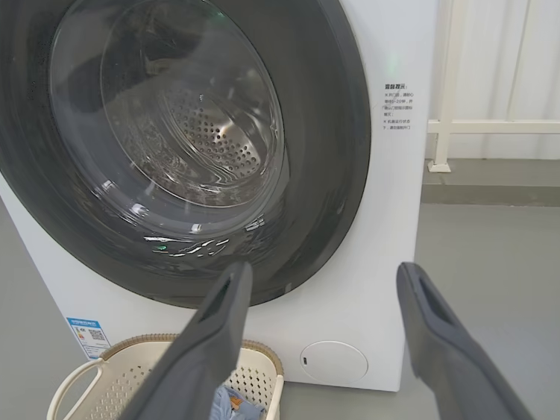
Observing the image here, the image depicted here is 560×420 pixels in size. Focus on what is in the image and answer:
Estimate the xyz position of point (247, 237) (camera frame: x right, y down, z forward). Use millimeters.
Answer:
(-41, 34, 464)

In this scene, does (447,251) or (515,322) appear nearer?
(515,322)

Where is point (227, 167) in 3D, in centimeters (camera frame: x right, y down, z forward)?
(-6.9, -5.5, 49.1)

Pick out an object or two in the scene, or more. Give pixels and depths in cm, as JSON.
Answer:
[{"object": "door", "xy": [327, 133], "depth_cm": 35.1}]

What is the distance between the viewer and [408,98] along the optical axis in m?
0.354

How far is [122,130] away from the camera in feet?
1.652

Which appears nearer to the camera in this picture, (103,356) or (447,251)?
(103,356)

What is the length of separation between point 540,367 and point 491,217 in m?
0.552

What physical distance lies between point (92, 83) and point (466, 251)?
86.7 cm

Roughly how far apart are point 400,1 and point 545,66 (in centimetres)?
99.3

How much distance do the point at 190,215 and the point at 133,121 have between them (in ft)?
0.462

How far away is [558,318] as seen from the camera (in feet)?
2.228

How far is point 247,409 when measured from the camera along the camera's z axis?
0.532 meters

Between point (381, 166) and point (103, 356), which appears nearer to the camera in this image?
point (381, 166)

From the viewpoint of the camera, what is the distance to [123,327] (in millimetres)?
618

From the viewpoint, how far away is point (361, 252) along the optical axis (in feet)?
1.478

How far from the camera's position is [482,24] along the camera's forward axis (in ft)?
3.306

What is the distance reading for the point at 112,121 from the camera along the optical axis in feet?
1.636
